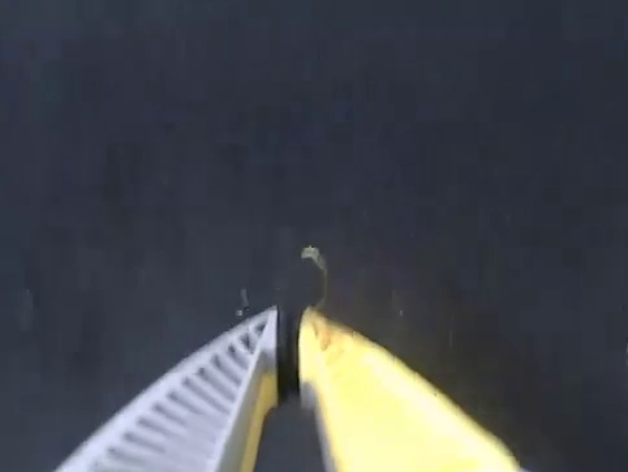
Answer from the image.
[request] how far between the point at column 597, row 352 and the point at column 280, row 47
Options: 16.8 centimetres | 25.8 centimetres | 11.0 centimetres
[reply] 16.8 centimetres
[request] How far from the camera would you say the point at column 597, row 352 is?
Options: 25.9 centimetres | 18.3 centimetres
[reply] 18.3 centimetres
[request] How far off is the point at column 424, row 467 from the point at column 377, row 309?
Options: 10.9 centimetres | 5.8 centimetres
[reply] 10.9 centimetres
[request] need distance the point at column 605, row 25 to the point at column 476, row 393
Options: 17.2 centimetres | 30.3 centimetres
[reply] 17.2 centimetres
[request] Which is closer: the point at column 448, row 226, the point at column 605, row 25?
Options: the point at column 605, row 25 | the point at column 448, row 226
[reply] the point at column 448, row 226
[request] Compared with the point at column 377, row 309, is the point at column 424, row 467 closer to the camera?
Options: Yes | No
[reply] Yes
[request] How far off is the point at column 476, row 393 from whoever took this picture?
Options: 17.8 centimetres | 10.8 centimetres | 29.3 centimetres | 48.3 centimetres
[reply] 17.8 centimetres
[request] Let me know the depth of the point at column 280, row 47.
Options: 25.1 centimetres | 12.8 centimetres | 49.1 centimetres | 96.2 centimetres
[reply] 25.1 centimetres
